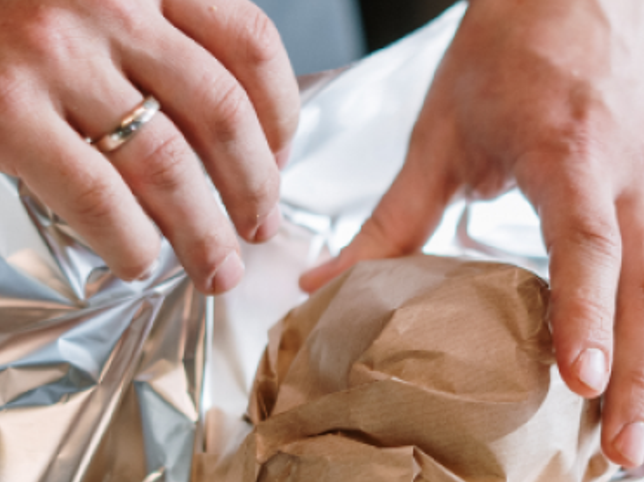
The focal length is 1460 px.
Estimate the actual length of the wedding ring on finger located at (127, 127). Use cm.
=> 2.1cm
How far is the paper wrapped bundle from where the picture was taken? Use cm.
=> 40.5cm
